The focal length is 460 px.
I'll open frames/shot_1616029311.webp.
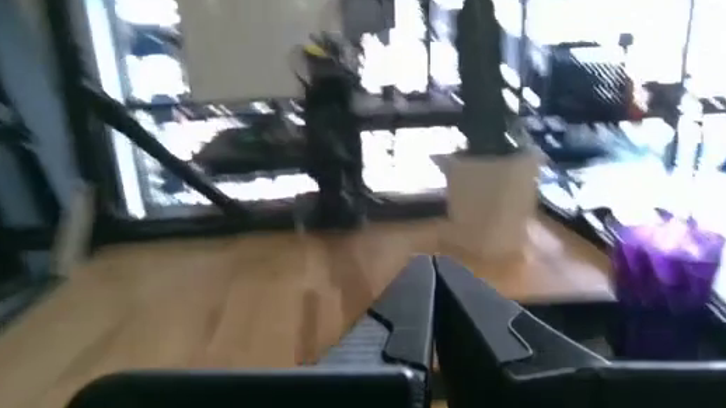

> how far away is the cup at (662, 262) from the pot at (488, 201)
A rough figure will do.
around 266 millimetres
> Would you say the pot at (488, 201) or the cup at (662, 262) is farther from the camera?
the pot
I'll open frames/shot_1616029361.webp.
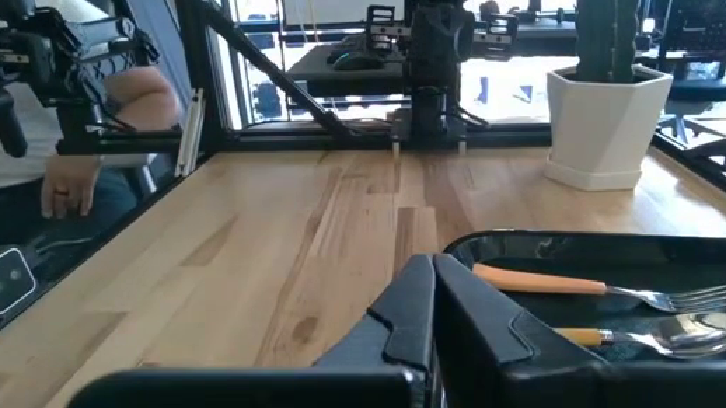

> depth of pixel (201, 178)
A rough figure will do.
around 685 millimetres
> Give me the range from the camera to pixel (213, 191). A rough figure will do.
around 637 millimetres
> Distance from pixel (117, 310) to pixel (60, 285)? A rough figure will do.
around 84 millimetres
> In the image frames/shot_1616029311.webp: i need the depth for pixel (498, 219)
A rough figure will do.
around 596 millimetres
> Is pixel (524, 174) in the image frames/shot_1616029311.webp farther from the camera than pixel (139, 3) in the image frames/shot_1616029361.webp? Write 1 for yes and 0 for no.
0
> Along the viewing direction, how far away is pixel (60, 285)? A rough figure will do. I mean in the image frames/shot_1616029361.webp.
around 444 millimetres
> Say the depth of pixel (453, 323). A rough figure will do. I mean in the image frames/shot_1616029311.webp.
around 80 millimetres
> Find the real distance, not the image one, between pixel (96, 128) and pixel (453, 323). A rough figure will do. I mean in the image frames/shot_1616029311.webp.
around 750 millimetres
